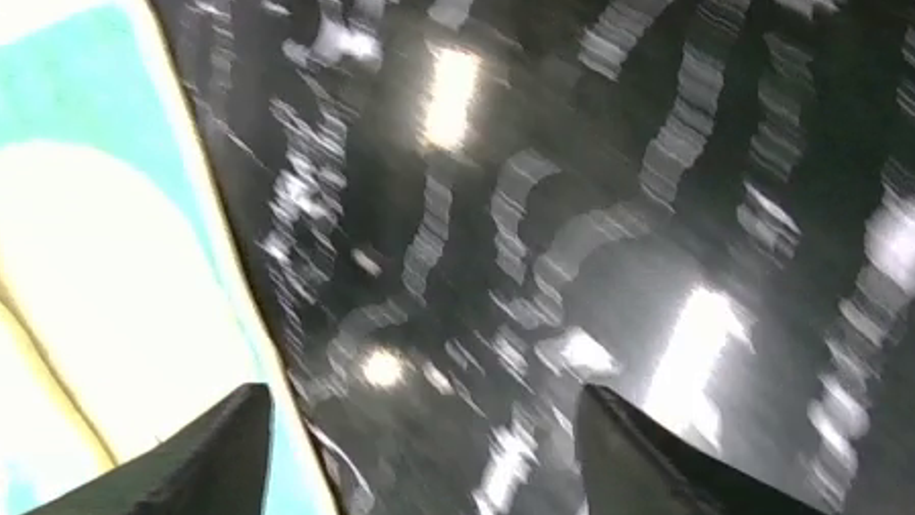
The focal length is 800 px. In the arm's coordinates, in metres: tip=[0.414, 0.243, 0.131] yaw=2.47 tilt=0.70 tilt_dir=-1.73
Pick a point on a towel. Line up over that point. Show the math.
Towel: pixel (1, 178)
Where the gripper would land: (569, 264)
Error right in the image ≈ -0.245 m
Error up in the image ≈ 0.020 m
Image right, in the arm's axes = (cos(yaw), sin(yaw)) = (cos(2.47), sin(2.47)) = (-0.783, 0.622)
Image up, in the arm's axes = (-sin(yaw), cos(yaw)) = (-0.622, -0.783)
Move = error right × image right + error up × image up = -0.245 × (-0.783, 0.622) + 0.020 × (-0.622, -0.783) = (0.179, -0.168) m
New position = tip + move = (0.414, 0.243) + (0.179, -0.168) = (0.593, 0.075) m
Length of the move = √(0.179² + (-0.168)²) = 0.245 m
Lined up already (within 0.02 m)? 0.245 ≥ 0.02, so no
